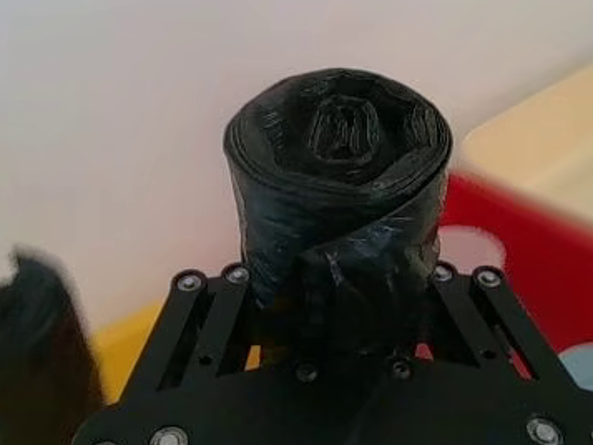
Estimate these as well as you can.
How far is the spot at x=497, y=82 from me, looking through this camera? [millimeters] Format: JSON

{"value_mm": 567}

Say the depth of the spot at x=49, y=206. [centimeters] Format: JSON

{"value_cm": 38.9}

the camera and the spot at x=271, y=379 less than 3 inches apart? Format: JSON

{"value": false}

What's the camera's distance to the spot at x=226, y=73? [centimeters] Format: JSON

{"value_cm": 41.7}

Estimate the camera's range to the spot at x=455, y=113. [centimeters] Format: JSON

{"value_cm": 55.4}

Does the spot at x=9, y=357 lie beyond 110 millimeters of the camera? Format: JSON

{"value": true}

